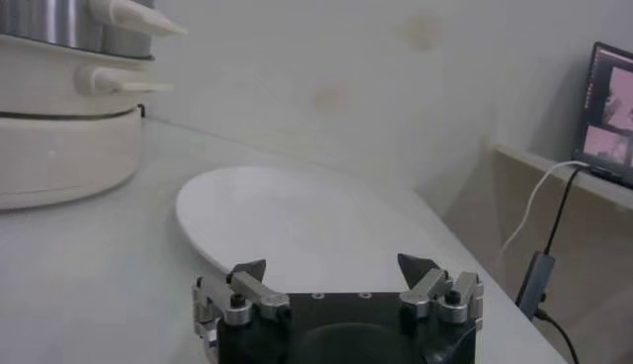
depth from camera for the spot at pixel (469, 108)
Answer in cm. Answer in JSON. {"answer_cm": 72.4}
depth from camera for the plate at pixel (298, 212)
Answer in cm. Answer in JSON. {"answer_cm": 45.3}
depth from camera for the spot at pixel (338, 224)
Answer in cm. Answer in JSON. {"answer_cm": 45.1}
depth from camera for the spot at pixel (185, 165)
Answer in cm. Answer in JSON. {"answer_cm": 50.8}
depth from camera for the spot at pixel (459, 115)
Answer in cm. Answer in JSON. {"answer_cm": 72.7}
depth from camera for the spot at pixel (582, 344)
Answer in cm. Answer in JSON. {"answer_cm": 91.0}
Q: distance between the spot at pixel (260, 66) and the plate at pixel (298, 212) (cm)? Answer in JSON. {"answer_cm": 36.9}
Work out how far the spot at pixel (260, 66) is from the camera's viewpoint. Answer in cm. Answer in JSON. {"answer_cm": 67.0}
